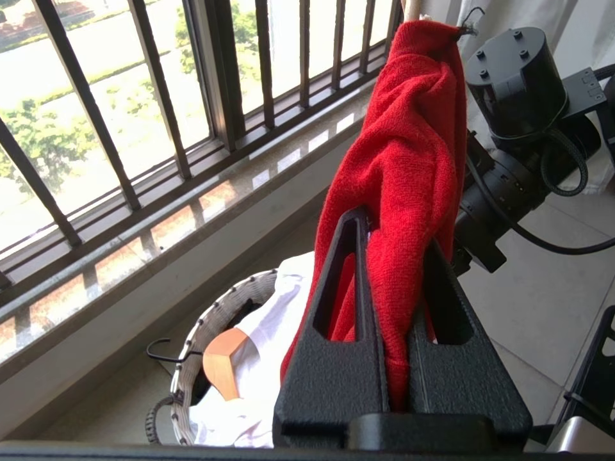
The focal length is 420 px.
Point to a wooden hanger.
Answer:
(225, 358)

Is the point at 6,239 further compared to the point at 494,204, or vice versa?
the point at 6,239

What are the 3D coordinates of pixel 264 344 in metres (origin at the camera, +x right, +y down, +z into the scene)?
(-0.072, 0.191, 0.707)

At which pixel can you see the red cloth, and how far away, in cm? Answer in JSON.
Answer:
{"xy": [407, 127], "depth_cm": 13.1}

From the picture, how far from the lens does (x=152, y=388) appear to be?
3.070 ft

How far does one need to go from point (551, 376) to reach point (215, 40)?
3.542 ft

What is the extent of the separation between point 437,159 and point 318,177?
1067 mm

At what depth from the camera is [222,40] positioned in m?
0.844

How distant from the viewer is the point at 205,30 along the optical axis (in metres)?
0.823

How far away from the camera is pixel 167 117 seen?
834 mm

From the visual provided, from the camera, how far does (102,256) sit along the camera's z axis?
0.855 metres

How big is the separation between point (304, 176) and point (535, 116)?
2.812 ft

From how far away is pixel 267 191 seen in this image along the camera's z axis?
1.030 meters

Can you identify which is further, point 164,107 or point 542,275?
point 542,275

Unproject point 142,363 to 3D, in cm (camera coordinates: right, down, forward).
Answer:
(-37.2, 30.3, 97.2)

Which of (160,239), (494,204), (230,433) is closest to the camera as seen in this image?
(494,204)

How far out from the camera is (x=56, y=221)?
777mm

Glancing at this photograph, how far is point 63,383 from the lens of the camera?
0.845 metres

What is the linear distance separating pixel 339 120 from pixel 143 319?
739 millimetres
